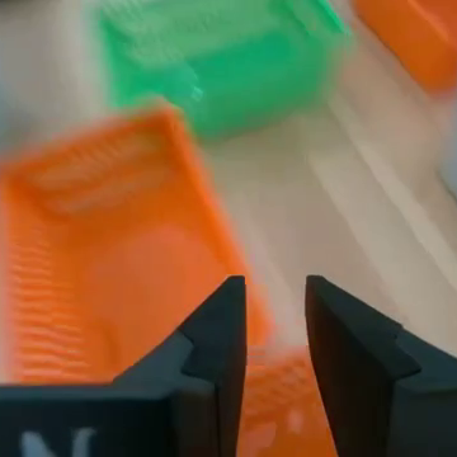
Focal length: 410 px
In this image, how far are the gripper's fingertips from the green basket at column 235, row 57 (mm)? No need to be exact. Answer: 267 mm
Is the orange basket at column 116, row 254 still farther away than 60 mm along the line the tool tip is pointing? Answer: yep
How far do I need to slide sideways to line up with the orange basket at column 116, row 254 (mm)? No need to be exact. Answer: left 89 mm
